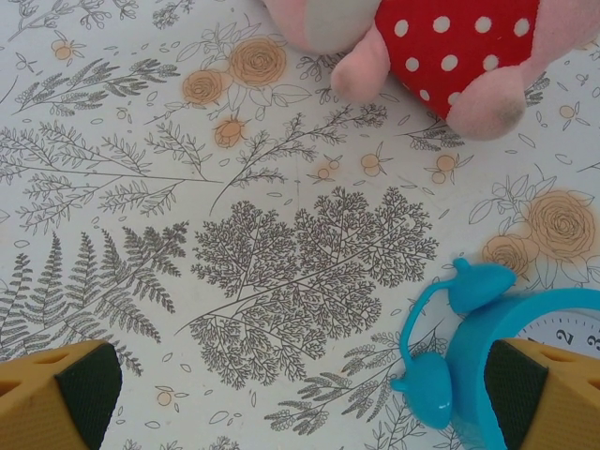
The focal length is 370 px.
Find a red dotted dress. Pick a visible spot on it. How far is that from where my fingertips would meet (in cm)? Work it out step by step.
Where the fingertips would meet: pixel (303, 358), depth ≈ 9.4 cm
Red dotted dress: pixel (442, 42), depth ≈ 19.2 cm
Forward = object depth - fingertip depth = 19.2 - 9.4 = 9.8 cm
Right of the fingertips ≈ 7.4 cm
Down from the fingertips ≈ -12.9 cm
Total distance = sqrt(forward^2 + right^2 + down^2) = sqrt(9.8^2 + 7.4^2 + (-12.9)^2) = 17.8 cm
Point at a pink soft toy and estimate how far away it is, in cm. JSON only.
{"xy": [467, 55], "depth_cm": 19.0}
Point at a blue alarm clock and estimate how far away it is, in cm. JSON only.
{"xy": [444, 391], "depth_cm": 17.9}
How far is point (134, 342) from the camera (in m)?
0.210
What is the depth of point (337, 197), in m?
0.229
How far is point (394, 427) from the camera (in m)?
0.198
